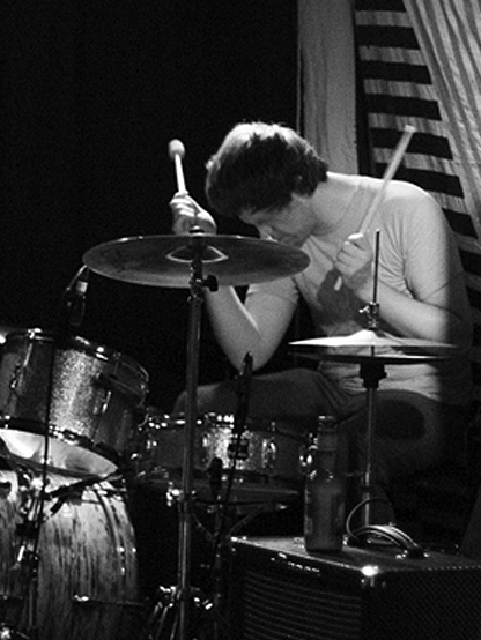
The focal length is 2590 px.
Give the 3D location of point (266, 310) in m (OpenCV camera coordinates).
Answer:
(0.08, -0.03, 8.33)

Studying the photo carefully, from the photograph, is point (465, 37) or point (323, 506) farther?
point (465, 37)

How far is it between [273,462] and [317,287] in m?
1.44

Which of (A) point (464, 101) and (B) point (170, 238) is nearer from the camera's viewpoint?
(B) point (170, 238)

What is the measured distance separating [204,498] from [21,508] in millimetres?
519

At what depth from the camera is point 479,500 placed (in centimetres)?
652

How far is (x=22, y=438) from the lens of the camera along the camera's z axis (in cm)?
733

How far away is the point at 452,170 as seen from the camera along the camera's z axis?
8.39 m

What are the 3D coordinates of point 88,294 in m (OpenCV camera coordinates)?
(-0.52, -0.09, 8.83)

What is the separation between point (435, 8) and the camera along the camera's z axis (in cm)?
855

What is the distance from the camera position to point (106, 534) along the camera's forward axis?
7533mm

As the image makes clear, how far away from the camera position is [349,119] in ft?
29.8

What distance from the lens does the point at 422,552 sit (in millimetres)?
5113

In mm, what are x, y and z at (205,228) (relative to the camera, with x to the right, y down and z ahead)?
(-98, -254, 7157)

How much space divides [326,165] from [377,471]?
1373mm

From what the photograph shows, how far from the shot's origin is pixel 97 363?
695 centimetres

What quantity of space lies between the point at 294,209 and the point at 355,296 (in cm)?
34

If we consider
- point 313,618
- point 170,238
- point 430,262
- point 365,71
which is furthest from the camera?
point 365,71

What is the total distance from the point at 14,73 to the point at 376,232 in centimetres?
170

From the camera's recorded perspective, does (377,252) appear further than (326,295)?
No

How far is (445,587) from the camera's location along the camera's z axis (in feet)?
15.8

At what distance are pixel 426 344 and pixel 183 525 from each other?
74 cm

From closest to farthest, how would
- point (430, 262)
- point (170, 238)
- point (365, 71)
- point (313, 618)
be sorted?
point (313, 618)
point (170, 238)
point (430, 262)
point (365, 71)
